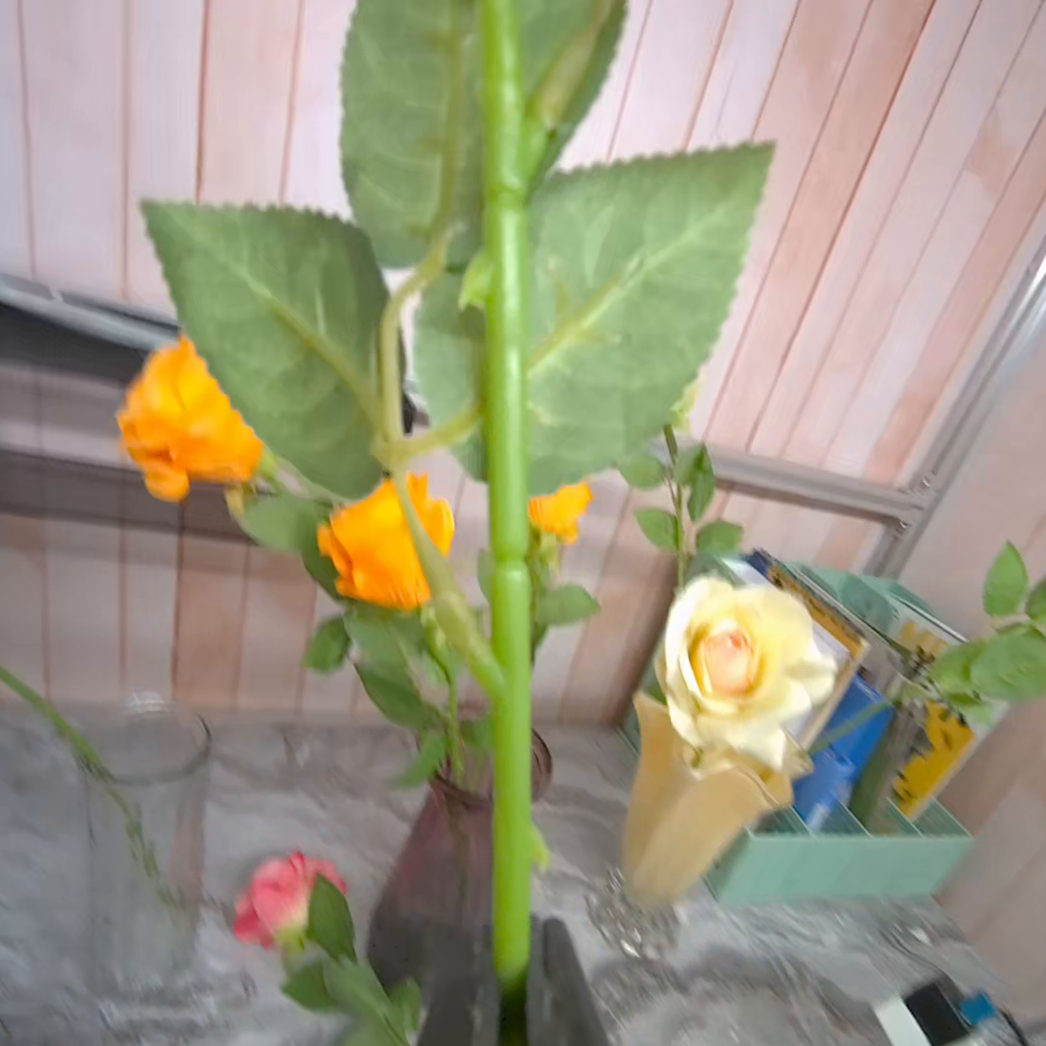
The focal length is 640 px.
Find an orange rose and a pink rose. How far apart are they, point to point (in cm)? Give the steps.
Orange rose: at (188, 436), depth ≈ 27.4 cm
Pink rose: at (276, 902), depth ≈ 49.4 cm
Gap in the image plane ≈ 29.4 cm
Depth gap = 49.4 - 27.4 = 22.0 cm
Straight-line distance = √(gap in the image plane² + depth gap²) = √(29.4² + 22.0²) = 36.7 cm
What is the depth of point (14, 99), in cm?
46.3
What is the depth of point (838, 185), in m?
0.67
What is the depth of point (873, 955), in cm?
64.6
